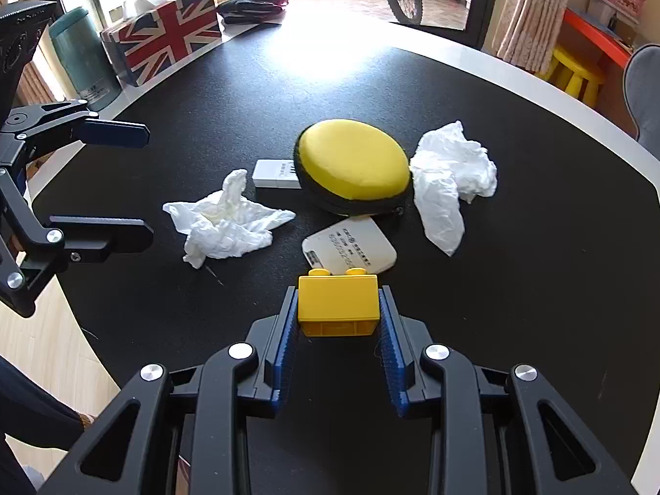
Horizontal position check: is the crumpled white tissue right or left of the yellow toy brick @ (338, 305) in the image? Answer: left
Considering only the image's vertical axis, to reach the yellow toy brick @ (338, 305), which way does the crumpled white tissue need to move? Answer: down
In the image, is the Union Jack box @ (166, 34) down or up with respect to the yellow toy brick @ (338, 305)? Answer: up
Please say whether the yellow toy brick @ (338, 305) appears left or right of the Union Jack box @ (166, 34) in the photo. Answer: right
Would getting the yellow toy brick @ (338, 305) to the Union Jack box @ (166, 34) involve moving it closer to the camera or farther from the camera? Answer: farther
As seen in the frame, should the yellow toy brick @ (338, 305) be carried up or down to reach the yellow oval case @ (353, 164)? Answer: up
